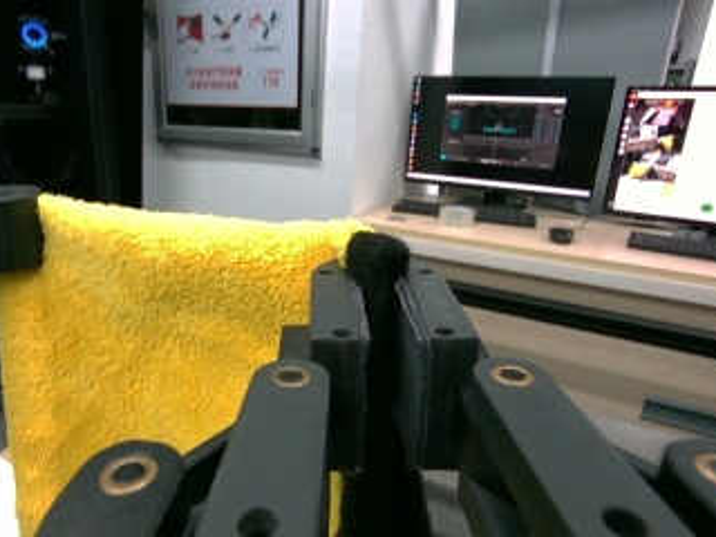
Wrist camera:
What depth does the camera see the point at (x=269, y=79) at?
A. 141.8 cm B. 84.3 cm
A
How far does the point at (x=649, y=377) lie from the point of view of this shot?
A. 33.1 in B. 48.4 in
B
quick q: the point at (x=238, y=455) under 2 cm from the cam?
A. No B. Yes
A
